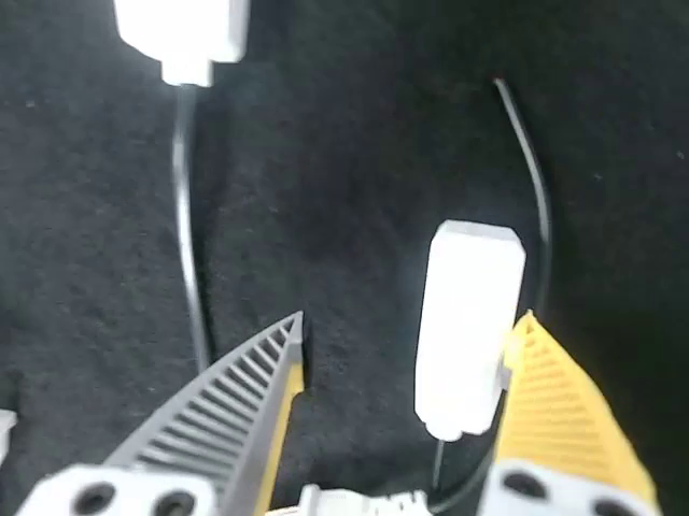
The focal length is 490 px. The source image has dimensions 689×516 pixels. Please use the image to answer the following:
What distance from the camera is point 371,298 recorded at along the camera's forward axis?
15.2cm

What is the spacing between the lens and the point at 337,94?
14.7 cm

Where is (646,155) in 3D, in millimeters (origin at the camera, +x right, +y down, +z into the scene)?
(88, -27, 138)

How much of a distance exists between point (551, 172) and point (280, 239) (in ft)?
0.271

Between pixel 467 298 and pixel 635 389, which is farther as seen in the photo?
pixel 635 389

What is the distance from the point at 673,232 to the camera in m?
0.140

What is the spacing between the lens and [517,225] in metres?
0.144

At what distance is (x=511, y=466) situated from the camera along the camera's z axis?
7.5 cm

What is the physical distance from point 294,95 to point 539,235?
84 millimetres

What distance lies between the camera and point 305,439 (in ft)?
0.523

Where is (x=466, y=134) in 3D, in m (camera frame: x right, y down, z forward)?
(0.039, -0.034, 0.143)

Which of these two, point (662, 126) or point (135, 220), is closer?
point (662, 126)

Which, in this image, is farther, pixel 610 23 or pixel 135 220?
pixel 135 220

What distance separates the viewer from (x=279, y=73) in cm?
14.8

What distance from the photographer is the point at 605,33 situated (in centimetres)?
13.6

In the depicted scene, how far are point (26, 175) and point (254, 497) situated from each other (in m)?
0.134

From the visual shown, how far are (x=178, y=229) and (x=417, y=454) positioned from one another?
4.10 inches

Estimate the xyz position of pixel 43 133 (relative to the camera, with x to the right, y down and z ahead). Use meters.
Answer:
(-0.094, -0.038, 0.159)

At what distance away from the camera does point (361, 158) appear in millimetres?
148

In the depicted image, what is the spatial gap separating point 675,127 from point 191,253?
5.76 inches

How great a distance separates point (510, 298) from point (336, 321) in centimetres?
5.5
